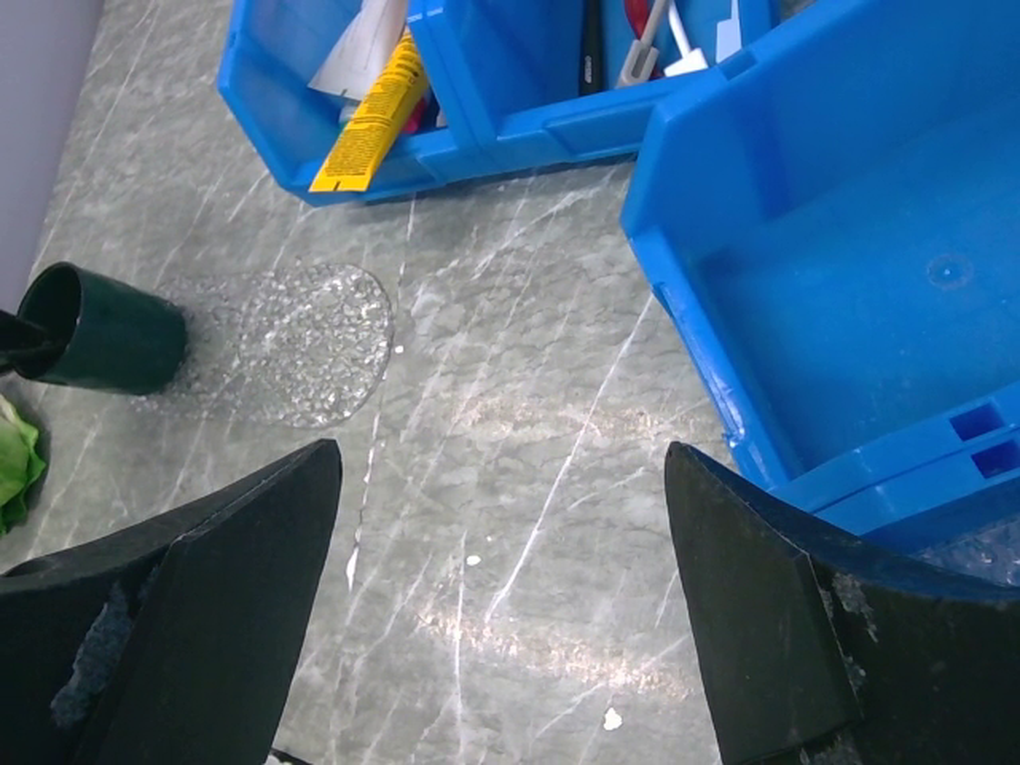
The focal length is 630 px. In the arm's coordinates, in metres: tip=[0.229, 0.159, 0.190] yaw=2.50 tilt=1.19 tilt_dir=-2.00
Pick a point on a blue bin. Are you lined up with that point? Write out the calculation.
Blue bin: at (823, 222)
Where the gripper would land if lowered vertically: (692, 501)
Error right in the picture: about 0.072 m
Error up in the picture: about 0.130 m
Picture right, in the arm's axes = (cos(yaw), sin(yaw)) = (cos(2.50), sin(2.50)) = (-0.801, 0.598)
Picture up, in the arm's axes = (-sin(yaw), cos(yaw)) = (-0.598, -0.801)
Move = error right * picture right + error up * picture up = 0.072 * (-0.801, 0.598) + 0.130 * (-0.598, -0.801) = (-0.135, -0.061) m
Target = tip + move = (0.229, 0.159) + (-0.135, -0.061) = (0.094, 0.098) m
Distance to move = sqrt((-0.135)^2 + (-0.061)^2) = 0.148 m
Lined up (within 0.02 m)? 0.148 >= 0.02, so no
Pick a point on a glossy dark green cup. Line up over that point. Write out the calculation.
Glossy dark green cup: at (121, 335)
Where the gripper would land if lowered vertically: (692, 501)
Error right in the picture: about -0.390 m
Error up in the picture: about 0.128 m
Picture right, in the arm's axes = (cos(yaw), sin(yaw)) = (cos(2.50), sin(2.50)) = (-0.801, 0.598)
Picture up, in the arm's axes = (-sin(yaw), cos(yaw)) = (-0.598, -0.801)
Move = error right * picture right + error up * picture up = -0.390 * (-0.801, 0.598) + 0.128 * (-0.598, -0.801) = (0.236, -0.336) m
Target = tip + move = (0.229, 0.159) + (0.236, -0.336) = (0.465, -0.177) m
Distance to move = sqrt(0.236^2 + (-0.336)^2) = 0.411 m
Already lined up (within 0.02 m)? 0.411 >= 0.02, so no
